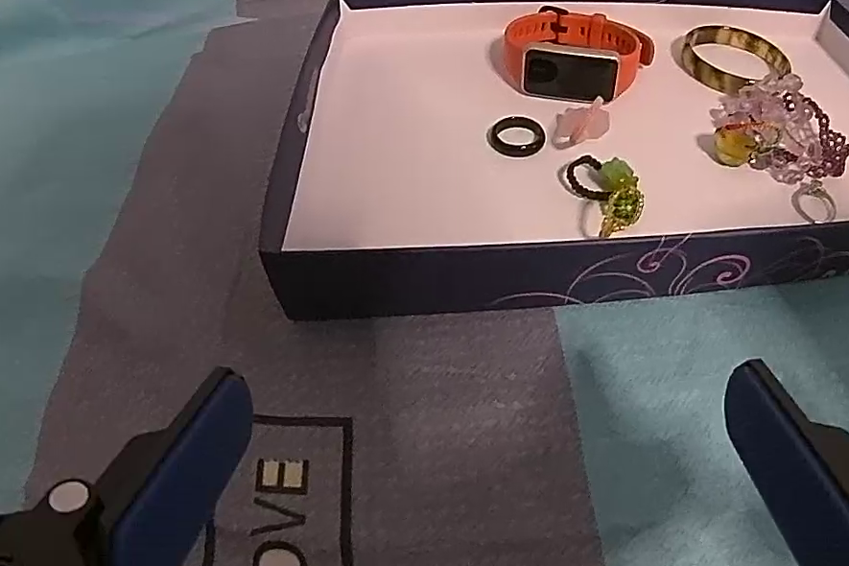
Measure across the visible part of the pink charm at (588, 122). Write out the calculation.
Physical size ≈ 2.4 cm
Edge pixels: (553, 134), (609, 115)
Size in the image = √((609 − 553)² + (134 − 115)²) = 59 px
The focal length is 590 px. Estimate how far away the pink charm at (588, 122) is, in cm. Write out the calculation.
Distance = focal length × physical size / size in the image = 590 × 2.4 / 59 = 24.0 cm
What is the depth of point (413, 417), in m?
0.155
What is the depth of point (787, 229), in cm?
16.7
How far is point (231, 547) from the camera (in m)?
0.123
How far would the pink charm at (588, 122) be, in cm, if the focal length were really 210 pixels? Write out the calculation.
Distance = focal length × physical size / size in the image = 210 × 2.4 / 59 = 8.5 cm
